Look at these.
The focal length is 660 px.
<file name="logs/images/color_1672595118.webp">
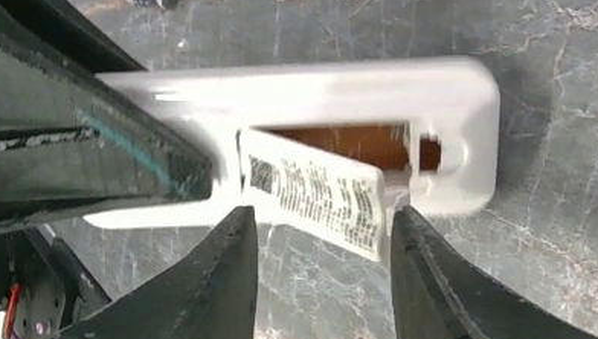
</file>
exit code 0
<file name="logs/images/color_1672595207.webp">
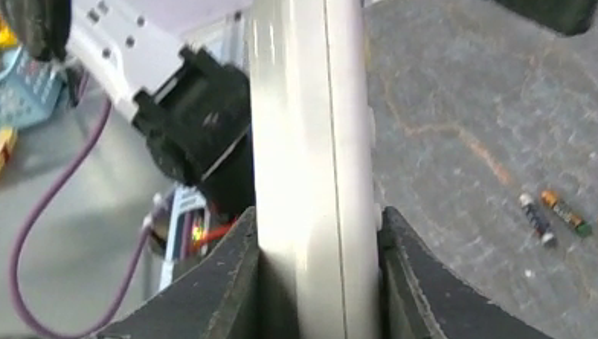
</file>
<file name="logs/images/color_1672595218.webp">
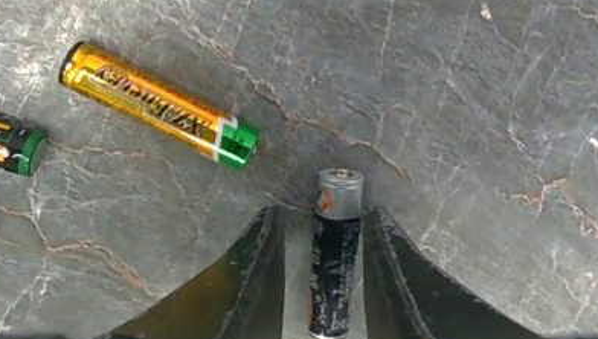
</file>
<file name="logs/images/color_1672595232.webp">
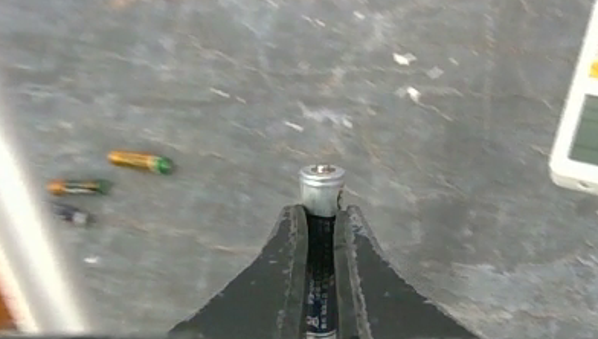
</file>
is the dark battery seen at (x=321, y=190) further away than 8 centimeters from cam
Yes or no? yes
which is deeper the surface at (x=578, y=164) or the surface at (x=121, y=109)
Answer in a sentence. Of the two, the surface at (x=578, y=164) and the surface at (x=121, y=109), the farther is the surface at (x=121, y=109).
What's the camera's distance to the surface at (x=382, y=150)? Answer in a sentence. The surface at (x=382, y=150) lies at roughly 37.5 centimeters from the camera.
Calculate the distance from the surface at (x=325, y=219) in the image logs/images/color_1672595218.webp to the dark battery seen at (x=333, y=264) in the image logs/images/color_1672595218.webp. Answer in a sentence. The distance from the surface at (x=325, y=219) in the image logs/images/color_1672595218.webp to the dark battery seen at (x=333, y=264) in the image logs/images/color_1672595218.webp is 1.1 centimeters.
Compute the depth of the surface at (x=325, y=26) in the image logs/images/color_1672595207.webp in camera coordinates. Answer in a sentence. Looking through the camera, the surface at (x=325, y=26) in the image logs/images/color_1672595207.webp is about 11.0 centimeters away.
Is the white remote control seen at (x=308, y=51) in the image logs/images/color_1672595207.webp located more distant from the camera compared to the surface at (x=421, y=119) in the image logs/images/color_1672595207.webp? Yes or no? no
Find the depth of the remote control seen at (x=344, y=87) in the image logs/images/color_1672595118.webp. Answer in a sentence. By my estimate, the remote control seen at (x=344, y=87) in the image logs/images/color_1672595118.webp is 18.7 centimeters from the camera.
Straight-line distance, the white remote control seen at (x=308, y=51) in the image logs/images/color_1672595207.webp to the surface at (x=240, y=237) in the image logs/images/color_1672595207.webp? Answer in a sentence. A string stretched from the white remote control seen at (x=308, y=51) in the image logs/images/color_1672595207.webp to the surface at (x=240, y=237) in the image logs/images/color_1672595207.webp would measure 3.7 centimeters.
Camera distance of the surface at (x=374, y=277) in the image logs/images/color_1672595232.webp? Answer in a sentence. The range from the camera to the surface at (x=374, y=277) in the image logs/images/color_1672595232.webp is 10.1 centimeters.
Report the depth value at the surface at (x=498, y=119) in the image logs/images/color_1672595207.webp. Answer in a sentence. The surface at (x=498, y=119) in the image logs/images/color_1672595207.webp appears at a camera distance of 52.9 centimeters.
